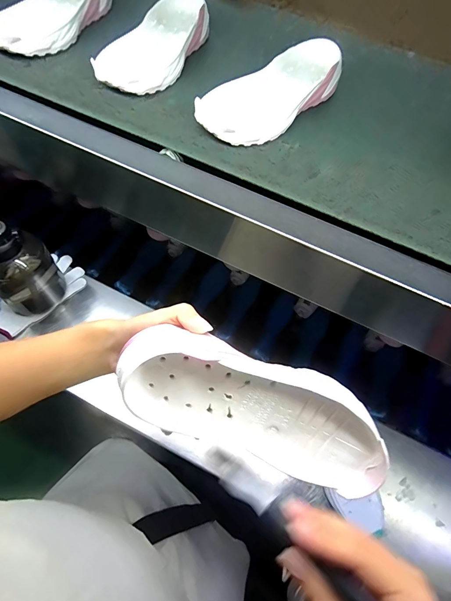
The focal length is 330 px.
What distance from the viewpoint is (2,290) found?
571mm

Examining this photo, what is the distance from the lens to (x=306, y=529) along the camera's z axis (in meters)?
0.20

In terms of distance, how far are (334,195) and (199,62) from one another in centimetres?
28.0

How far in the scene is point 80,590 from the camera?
205mm

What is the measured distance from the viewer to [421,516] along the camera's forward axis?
563 mm

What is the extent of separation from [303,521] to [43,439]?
32.53 inches

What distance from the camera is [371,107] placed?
434mm

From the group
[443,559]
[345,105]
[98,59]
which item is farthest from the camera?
[443,559]

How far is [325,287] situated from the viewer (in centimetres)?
75.2

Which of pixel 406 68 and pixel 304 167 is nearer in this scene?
pixel 304 167

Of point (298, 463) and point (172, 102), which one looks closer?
point (298, 463)

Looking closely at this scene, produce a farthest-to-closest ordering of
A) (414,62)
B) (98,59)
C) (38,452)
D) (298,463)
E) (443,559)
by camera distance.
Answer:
1. (38,452)
2. (443,559)
3. (414,62)
4. (98,59)
5. (298,463)

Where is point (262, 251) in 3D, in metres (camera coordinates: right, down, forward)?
(0.089, -0.117, 0.777)

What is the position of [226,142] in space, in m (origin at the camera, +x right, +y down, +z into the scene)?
(0.001, -0.182, 0.375)

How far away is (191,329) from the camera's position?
25.7cm

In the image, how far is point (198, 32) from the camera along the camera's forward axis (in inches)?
17.26

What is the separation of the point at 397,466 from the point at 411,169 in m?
0.51

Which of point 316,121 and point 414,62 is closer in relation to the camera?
point 316,121

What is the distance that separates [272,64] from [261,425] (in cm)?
41.9

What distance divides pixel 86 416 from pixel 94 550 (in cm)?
68.0

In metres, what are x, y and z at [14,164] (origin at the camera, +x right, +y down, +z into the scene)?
(-0.457, -0.295, 0.704)

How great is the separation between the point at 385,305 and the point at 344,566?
0.58 metres

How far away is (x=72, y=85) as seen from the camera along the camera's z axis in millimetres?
388
